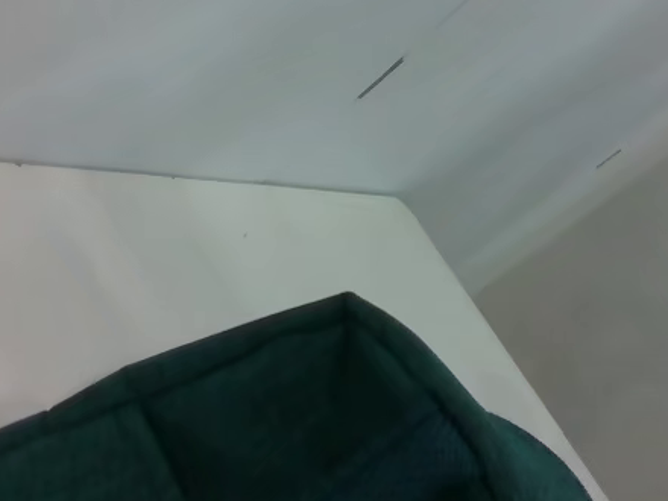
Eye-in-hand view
The distance between the camera and the white panelled wall at <310, 18> comes out to five hundred twenty-three millimetres.
The real-world distance between the white panelled wall at <310, 18> and the spot at pixel <245, 210> is approximately one hundred seventy-two millimetres.
Of the two, the spot at pixel <447, 88> and the spot at pixel <17, 275>, the farther is the spot at pixel <447, 88>.
The camera is separated from the spot at pixel <456, 254> by one thousand two hundred seventy millimetres.
